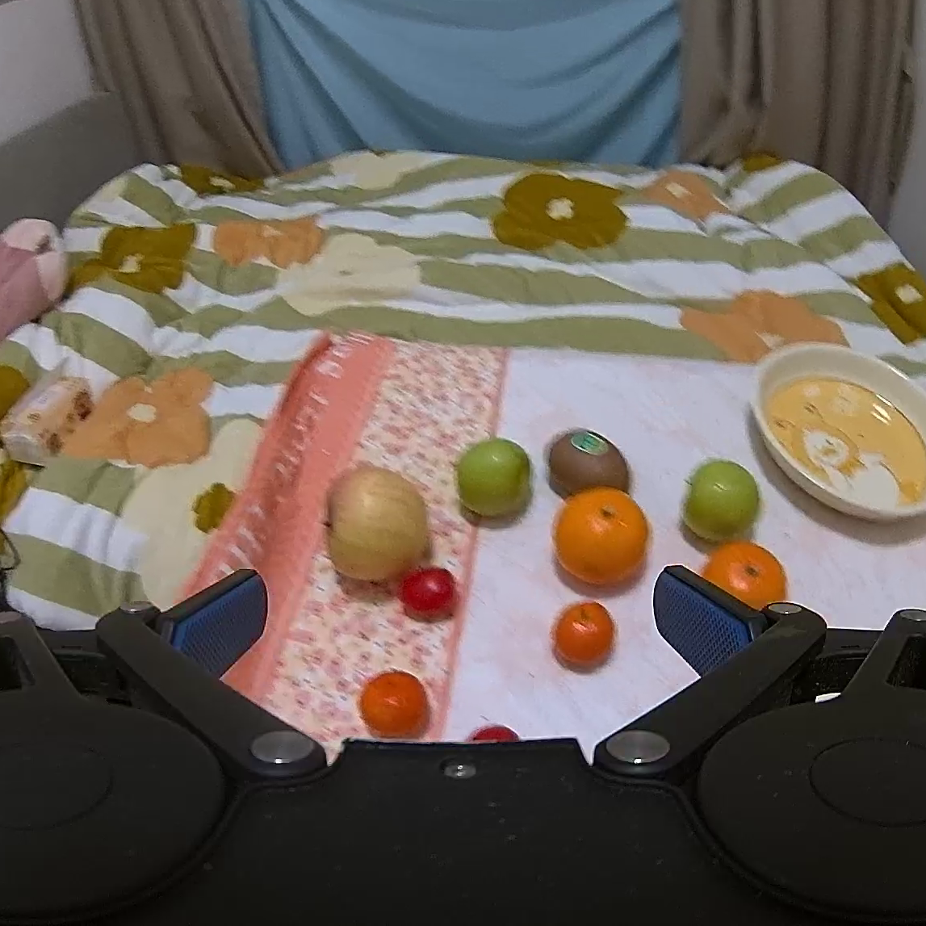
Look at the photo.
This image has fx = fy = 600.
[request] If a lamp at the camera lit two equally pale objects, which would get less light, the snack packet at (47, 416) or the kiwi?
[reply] The snack packet
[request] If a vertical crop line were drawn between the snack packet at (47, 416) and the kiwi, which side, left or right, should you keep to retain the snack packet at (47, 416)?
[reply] Left
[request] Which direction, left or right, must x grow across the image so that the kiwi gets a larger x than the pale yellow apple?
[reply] Right
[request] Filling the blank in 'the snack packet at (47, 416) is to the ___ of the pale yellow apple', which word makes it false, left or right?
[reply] Right
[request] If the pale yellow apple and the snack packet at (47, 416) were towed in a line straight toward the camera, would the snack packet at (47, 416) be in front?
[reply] No
